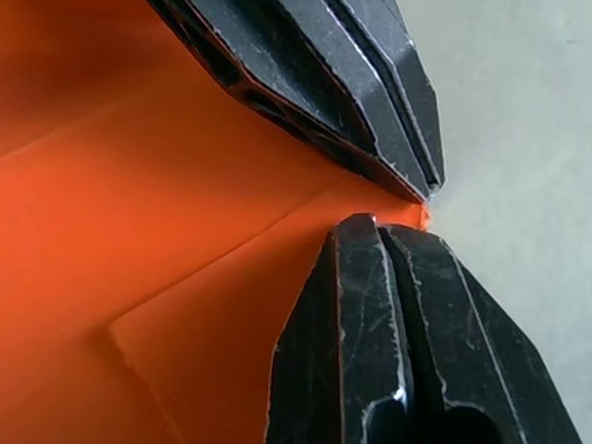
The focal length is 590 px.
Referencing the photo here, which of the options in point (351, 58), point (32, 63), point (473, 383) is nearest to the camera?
point (473, 383)

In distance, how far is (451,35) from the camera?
12.9 centimetres

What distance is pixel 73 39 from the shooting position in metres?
0.117

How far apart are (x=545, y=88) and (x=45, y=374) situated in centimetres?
11.1

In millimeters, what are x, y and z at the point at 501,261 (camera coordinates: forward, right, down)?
(107, 38, 7)

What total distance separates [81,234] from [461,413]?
73 mm

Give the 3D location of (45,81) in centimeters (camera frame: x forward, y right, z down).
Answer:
(11.6, -4.9, -2.8)

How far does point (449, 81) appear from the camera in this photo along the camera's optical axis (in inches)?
4.87

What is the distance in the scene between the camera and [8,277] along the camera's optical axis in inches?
4.02

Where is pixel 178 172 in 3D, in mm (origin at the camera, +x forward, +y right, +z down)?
(110, -22, -9)

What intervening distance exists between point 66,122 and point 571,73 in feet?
0.354

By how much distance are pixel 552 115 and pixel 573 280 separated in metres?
0.037

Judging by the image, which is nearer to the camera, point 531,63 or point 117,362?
point 117,362

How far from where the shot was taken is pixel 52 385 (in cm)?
9.4

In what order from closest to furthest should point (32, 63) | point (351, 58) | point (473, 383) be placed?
1. point (473, 383)
2. point (351, 58)
3. point (32, 63)

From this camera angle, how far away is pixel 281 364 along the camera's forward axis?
70mm

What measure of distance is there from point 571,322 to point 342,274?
5.0 centimetres

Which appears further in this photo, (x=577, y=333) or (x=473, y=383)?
(x=577, y=333)

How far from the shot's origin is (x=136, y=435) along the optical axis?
91mm

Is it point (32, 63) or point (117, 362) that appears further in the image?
point (32, 63)

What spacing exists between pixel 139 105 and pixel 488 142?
7.0cm

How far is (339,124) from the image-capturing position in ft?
0.319

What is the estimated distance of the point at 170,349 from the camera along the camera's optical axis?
0.312ft
